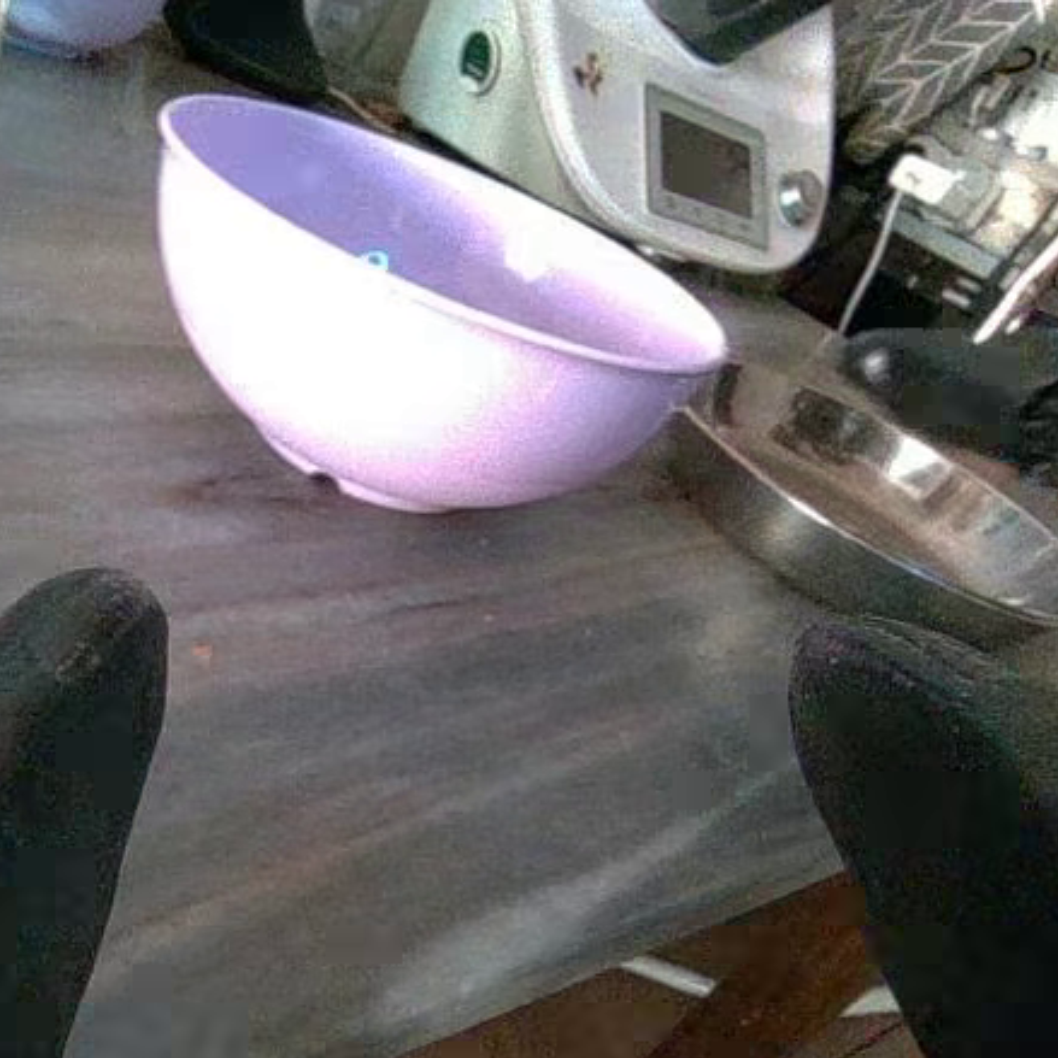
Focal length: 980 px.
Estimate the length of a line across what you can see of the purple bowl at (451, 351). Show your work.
Actual span ~ 11.3 cm
Edge pixels: (156, 215), (644, 440)
Apparent span = sqrt((644 - 156)**2 + (440 - 215)**2) = 537 px
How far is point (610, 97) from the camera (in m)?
0.578
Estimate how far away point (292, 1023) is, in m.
0.124
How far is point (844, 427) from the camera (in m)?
0.398
